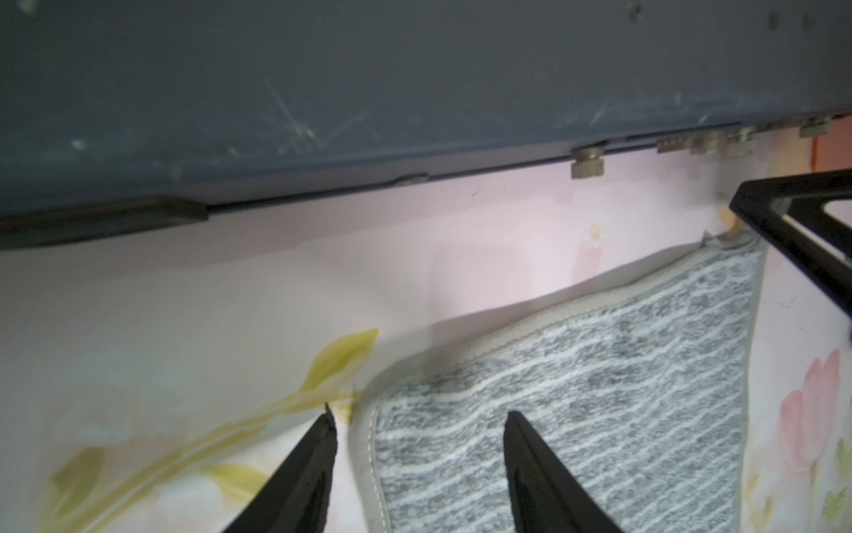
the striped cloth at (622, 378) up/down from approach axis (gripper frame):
Down: 3.2 cm
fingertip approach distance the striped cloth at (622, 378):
4.9 cm
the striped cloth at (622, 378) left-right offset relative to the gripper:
Right: 10.4 cm
